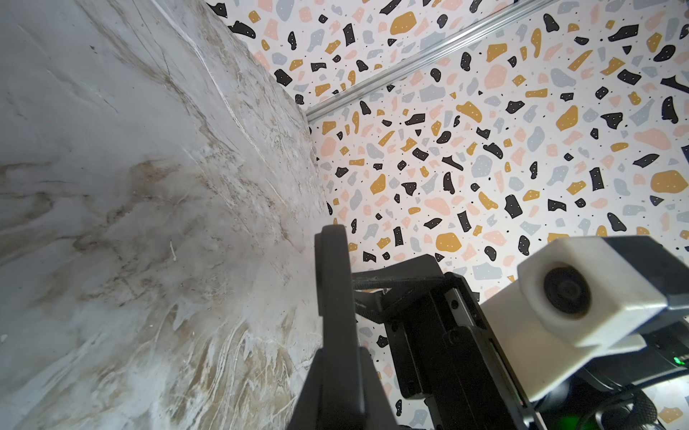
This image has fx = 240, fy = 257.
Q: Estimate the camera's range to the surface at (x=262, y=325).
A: roughly 32.1 centimetres
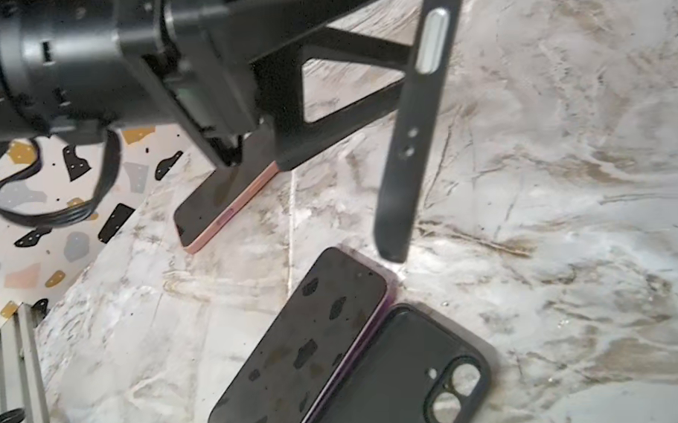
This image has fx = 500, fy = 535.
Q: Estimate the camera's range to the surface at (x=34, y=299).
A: roughly 62.1 centimetres
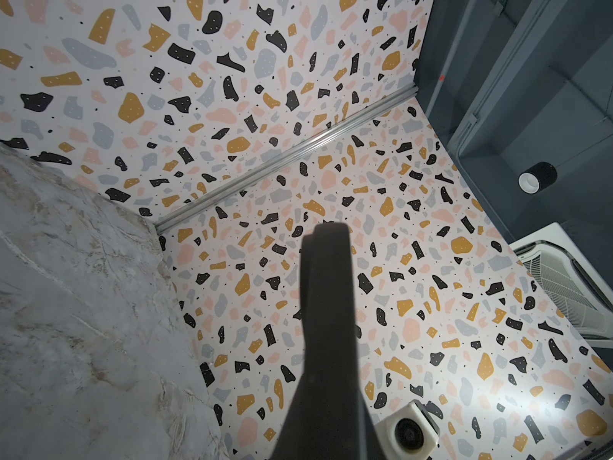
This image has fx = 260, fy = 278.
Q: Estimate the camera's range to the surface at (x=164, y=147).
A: roughly 64.5 centimetres
